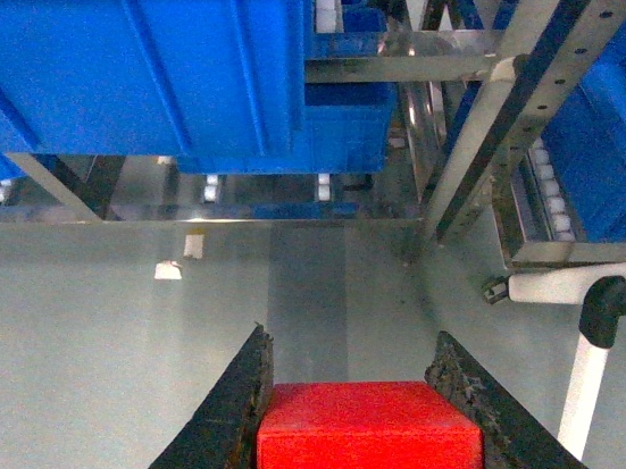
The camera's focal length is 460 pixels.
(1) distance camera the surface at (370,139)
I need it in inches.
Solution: 32.8 in
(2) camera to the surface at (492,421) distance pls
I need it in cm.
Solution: 7.0 cm
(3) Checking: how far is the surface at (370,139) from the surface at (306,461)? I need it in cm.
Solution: 79.8 cm
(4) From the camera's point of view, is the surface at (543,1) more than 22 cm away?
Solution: yes
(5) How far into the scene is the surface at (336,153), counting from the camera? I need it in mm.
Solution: 865 mm
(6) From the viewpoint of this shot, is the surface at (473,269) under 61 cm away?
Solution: no
